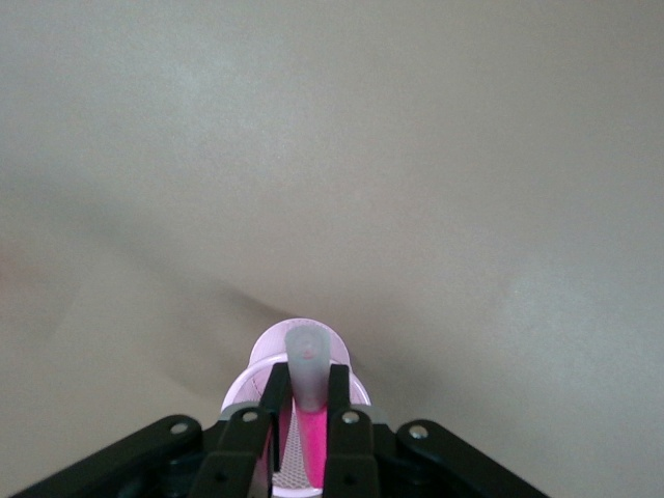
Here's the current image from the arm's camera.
The spot at (619, 445) vs the spot at (154, 453): is the first one farther from the camera?
Answer:
yes
